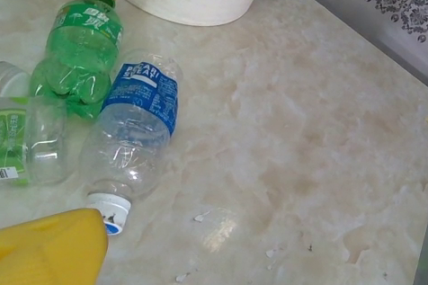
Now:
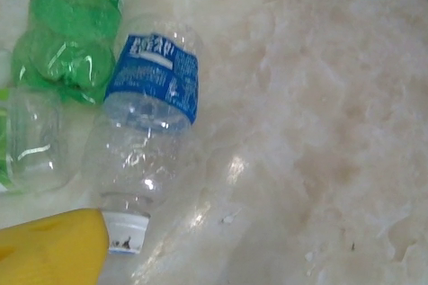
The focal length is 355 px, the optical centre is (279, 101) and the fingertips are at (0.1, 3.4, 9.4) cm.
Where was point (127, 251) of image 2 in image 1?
[111, 225]
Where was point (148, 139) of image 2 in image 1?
[134, 140]
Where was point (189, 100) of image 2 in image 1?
[168, 113]
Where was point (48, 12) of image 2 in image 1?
[62, 44]
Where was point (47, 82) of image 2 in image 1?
[57, 95]
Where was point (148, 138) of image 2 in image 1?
[134, 139]
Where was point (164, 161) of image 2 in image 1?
[146, 156]
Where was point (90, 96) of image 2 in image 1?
[89, 111]
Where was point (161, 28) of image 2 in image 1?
[149, 58]
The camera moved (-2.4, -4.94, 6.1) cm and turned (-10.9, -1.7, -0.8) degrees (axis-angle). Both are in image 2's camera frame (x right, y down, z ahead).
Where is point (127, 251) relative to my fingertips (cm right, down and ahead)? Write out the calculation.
Same point in image 1: (111, 225)
Lens distortion: small
With the camera's turn undone = (111, 225) rotated by (10.9, 1.7, 0.8) degrees = (130, 150)
Parallax in y = 150 - 251 = -101 px
Pixels from centre = 150 - 101 = 49 px
Depth = (focal length * move down - pixels from centre * move ahead) / parallax = (355 * (-4.94) - 49 * 6.1) / (-101) = (-1753.7 - 298.9) / (-101) = -2052.6 / (-101) = 20.3 cm
Right of the camera ≈ -8.8 cm
Down from the camera ≈ 8.7 cm
From the fingertips = (right, down, depth) - fingertips = (-8.8, 8.7, 20.3) - (0.1, 3.4, 9.4) = (-8.9, 5.3, 10.9) cm
Between the fingers? no
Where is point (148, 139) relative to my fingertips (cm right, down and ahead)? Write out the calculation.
Same point in image 1: (134, 140)
Lens distortion: small
With the camera's turn undone = (134, 140) rotated by (10.9, 1.7, 0.8) degrees = (146, 70)
Parallax in y = 70 - 139 = -69 px
Pixels from centre = 70 - 101 = -31 px
Depth = (focal length * move down - pixels from centre * move ahead) / parallax = (355 * (-4.94) - (-31) * 6.1) / (-69) = (-1753.7 - (-189.1)) / (-69) = -1564.6 / (-69) = 22.7 cm
Right of the camera = (x - centre x) * depth / focal length = (148 - 279) * 22.7 / 355 = -8.4 cm
Down from the camera = (y - centre y) * depth / focal length = (139 - 101) * 22.7 / 355 = 2.4 cm
From the fingertips = (right, down, depth) - fingertips = (-8.4, 2.4, 22.7) - (0.1, 3.4, 9.4) = (-8.5, -1.0, 13.3) cm
Between the fingers? no
